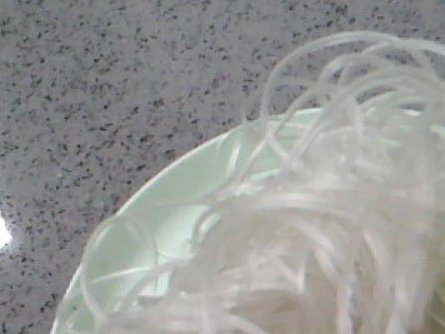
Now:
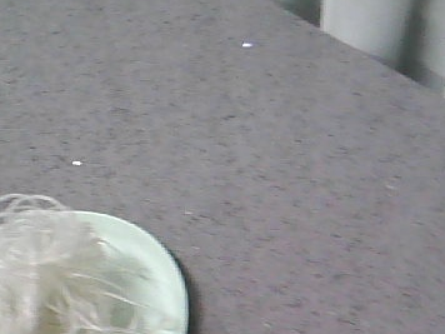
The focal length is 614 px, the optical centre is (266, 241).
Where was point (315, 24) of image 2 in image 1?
out of view
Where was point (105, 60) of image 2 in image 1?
out of view
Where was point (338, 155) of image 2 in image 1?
out of view
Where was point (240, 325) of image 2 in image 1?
out of view
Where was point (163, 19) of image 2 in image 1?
out of view
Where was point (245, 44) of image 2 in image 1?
out of view
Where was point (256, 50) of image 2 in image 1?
out of view
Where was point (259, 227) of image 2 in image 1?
out of view
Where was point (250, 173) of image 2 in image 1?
out of view
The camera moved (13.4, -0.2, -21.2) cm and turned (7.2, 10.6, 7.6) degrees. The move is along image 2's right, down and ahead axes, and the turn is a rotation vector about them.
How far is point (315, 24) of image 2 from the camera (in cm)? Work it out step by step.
Match in image 1: out of view, so can't triangulate
Depth by eye ≈ 58.1 cm
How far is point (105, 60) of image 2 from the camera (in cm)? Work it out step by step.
Match in image 1: out of view, so can't triangulate
Depth by eye ≈ 55.1 cm
